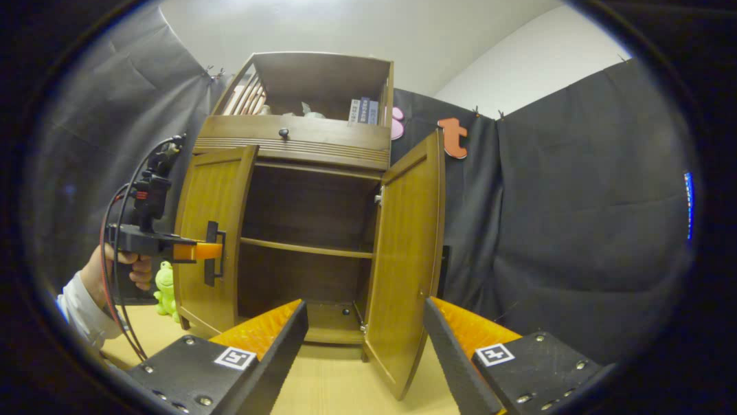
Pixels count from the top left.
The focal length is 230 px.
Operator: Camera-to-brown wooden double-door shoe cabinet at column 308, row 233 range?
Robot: 32.4 in
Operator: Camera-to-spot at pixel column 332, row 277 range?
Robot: 32.7 in
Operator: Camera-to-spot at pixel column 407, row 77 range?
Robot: 87.0 in
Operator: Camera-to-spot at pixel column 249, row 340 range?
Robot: 3.1 in
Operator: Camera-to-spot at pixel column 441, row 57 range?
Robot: 69.1 in
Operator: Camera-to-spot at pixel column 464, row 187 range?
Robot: 41.7 in
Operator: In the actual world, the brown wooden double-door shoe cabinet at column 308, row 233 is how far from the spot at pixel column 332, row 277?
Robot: 8.6 in
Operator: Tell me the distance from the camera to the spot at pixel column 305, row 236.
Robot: 32.3 in
